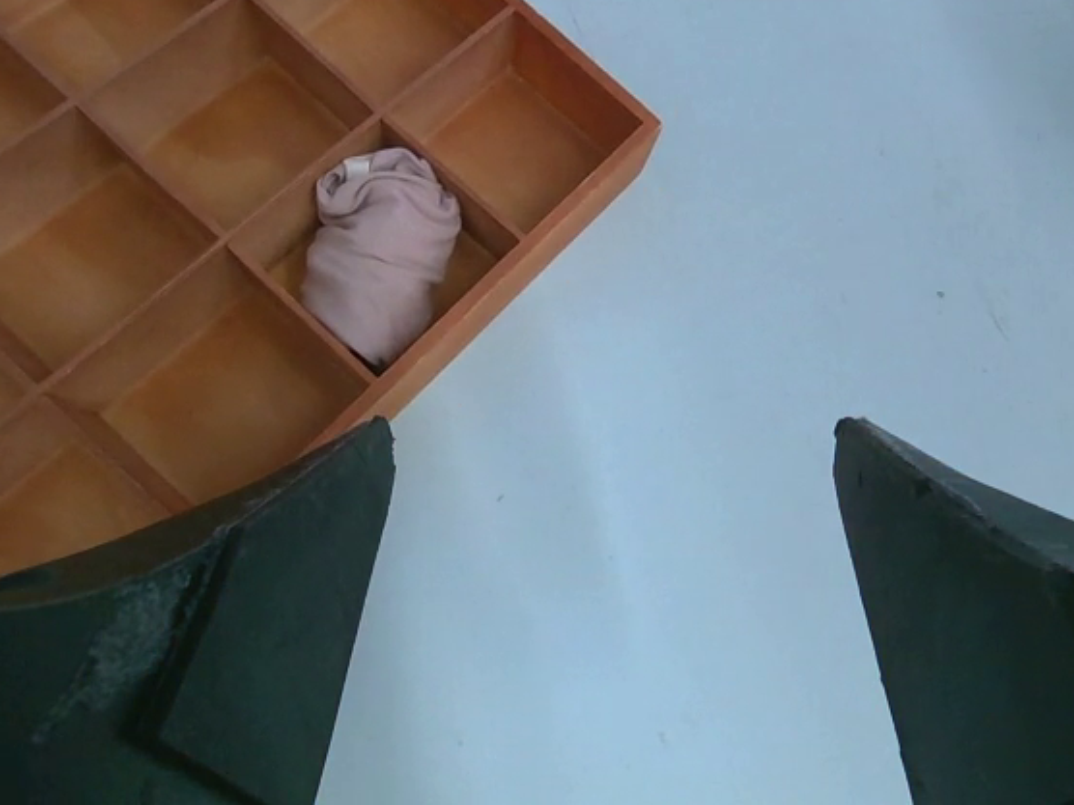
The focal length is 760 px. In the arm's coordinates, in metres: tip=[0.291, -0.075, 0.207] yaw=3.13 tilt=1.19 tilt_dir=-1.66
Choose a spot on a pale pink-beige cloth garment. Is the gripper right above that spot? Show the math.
Pale pink-beige cloth garment: at (383, 246)
Where the gripper would land: (534, 518)
Offset right in the image ≈ -0.068 m
Offset up in the image ≈ 0.107 m
Image right, in the arm's axes = (cos(yaw), sin(yaw)) = (cos(3.13), sin(3.13)) = (-1.000, 0.012)
Image up, in the arm's axes = (-sin(yaw), cos(yaw)) = (-0.012, -1.000)
Move = offset right × image right + offset up × image up = -0.068 × (-1.000, 0.012) + 0.107 × (-0.012, -1.000) = (0.067, -0.108) m
Target = tip + move = (0.291, -0.075) + (0.067, -0.108) = (0.358, -0.183) m
Distance to move = √(0.067² + (-0.108)²) = 0.127 m
Lined up (within 0.02 m)? 0.127 ≥ 0.02, so no
